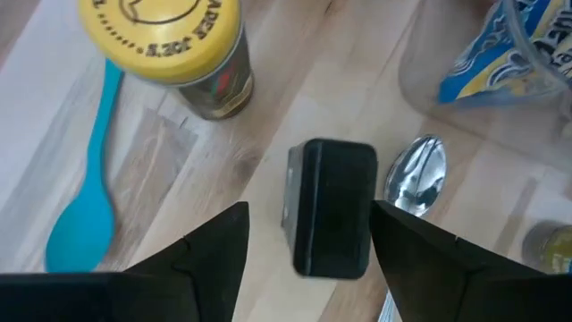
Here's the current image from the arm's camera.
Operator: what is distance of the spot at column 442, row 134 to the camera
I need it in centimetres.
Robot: 20.5
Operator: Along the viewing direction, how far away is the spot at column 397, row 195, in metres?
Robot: 0.189
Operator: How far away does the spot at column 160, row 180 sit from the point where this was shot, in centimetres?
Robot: 19.2
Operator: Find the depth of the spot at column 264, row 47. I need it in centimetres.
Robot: 19.6
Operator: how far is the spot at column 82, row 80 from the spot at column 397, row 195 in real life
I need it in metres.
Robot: 0.220
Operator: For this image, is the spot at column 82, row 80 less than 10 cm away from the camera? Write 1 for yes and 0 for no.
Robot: 0
